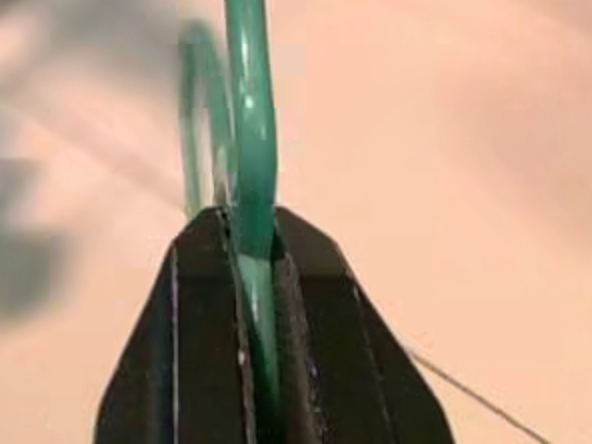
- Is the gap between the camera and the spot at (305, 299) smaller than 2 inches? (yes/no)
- no
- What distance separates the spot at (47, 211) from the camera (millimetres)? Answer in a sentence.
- Along the camera's viewing axis, the spot at (47, 211) is 856 millimetres out.
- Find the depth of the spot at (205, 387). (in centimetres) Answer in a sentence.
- The camera is separated from the spot at (205, 387) by 7 centimetres.
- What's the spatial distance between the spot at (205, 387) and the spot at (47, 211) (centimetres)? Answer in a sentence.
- The estimated distance from the spot at (47, 211) to the spot at (205, 387) is 83 centimetres.
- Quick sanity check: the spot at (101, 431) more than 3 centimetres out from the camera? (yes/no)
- yes
